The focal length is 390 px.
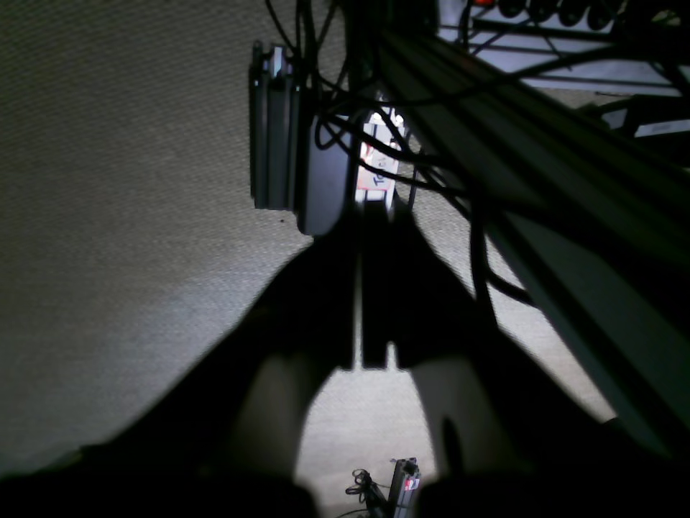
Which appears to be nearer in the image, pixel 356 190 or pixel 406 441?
pixel 356 190

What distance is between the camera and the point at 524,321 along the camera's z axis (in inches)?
35.46

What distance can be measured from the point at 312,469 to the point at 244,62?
1122 mm

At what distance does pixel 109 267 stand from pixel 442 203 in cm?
57.6

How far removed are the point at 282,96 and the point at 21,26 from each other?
30.2cm

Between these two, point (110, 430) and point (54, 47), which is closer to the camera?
point (54, 47)

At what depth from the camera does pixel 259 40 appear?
0.50 meters

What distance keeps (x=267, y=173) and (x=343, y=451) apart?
90.5 centimetres

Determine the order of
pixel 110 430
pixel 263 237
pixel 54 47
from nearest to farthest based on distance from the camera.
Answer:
1. pixel 54 47
2. pixel 263 237
3. pixel 110 430

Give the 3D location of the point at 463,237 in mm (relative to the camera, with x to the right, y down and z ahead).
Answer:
(229, -41, 737)

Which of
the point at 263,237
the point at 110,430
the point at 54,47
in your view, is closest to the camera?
the point at 54,47

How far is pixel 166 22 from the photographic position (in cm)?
48.6

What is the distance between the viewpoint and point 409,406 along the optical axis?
3.422ft

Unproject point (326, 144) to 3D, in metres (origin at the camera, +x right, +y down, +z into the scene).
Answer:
(-0.024, -0.156, 0.541)

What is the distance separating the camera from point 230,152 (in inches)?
23.03

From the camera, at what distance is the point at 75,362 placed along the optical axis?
0.81m

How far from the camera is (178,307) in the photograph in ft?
2.46

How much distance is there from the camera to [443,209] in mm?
694

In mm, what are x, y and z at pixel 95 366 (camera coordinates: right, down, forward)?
(-499, 217, 821)

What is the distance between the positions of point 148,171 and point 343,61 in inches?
12.62

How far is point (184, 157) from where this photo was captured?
58.3cm

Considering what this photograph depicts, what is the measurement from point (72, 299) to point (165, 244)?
0.21 m
